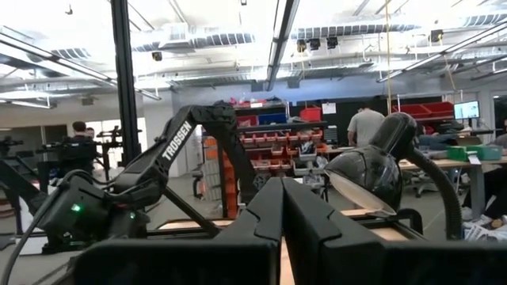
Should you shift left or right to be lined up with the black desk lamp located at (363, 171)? Right.
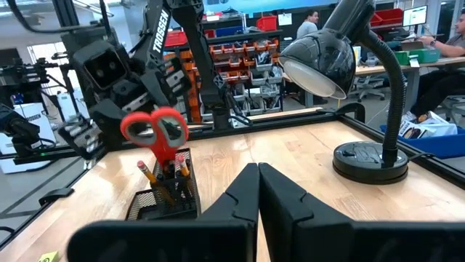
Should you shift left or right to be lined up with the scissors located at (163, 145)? Left.
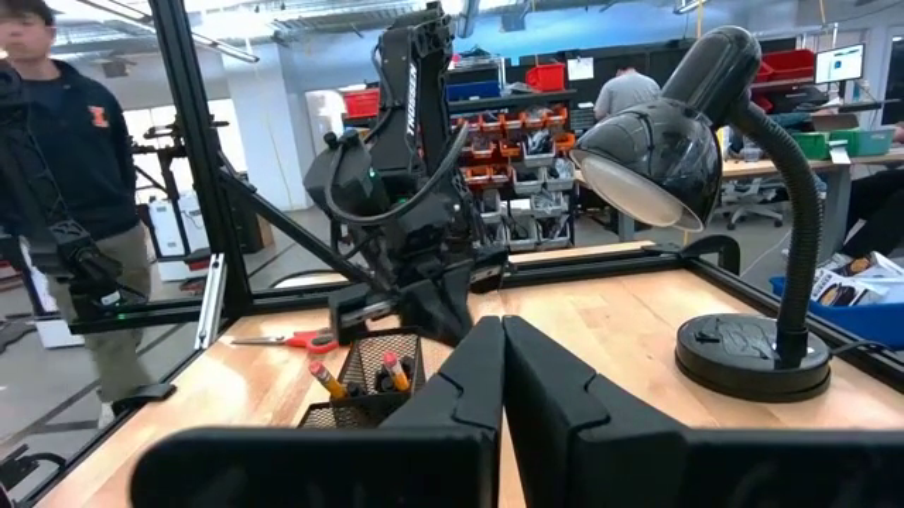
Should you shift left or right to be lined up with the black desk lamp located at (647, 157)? Right.
